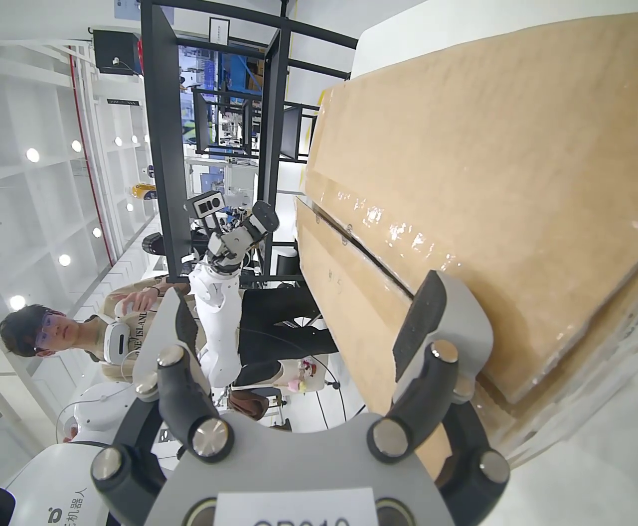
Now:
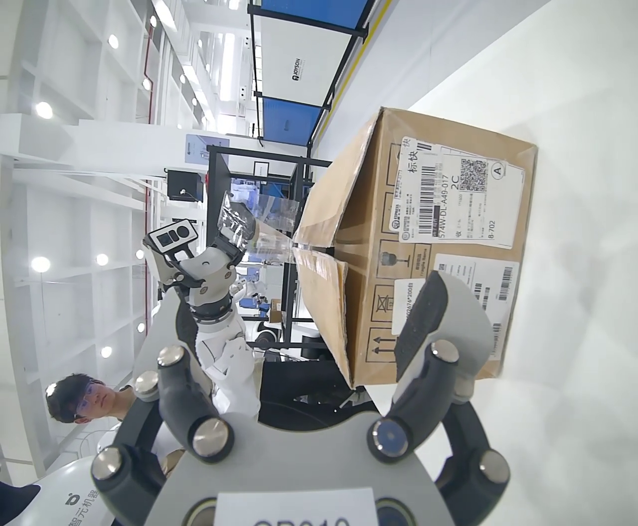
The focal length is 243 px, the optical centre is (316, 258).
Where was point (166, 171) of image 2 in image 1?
[91, 32]
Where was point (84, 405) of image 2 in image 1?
[44, 338]
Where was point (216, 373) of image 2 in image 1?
hidden
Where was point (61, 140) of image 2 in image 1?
out of view
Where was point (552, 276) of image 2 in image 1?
out of view
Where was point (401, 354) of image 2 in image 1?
on the gripper
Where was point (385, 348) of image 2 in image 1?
hidden
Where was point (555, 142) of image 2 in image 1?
out of view
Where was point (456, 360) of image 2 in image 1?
on the gripper
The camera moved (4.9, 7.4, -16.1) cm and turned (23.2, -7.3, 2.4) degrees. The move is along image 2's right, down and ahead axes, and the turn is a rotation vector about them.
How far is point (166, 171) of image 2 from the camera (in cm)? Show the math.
Match in image 1: (91, 32)
Lens distortion: too large to triangulate
Depth: about 362.2 cm
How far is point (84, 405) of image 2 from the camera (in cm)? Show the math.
Match in image 1: (44, 338)
Lens distortion: too large to triangulate
Depth: about 91.8 cm
